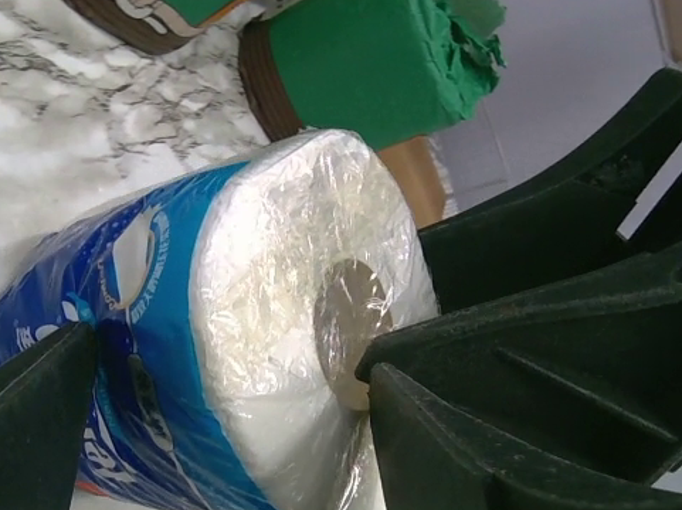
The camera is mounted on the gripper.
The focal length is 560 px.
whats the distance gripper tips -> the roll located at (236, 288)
The Euclidean distance from the gripper fingertips to the roll located at (236, 288) is 39 mm.
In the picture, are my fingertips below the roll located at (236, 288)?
Yes.
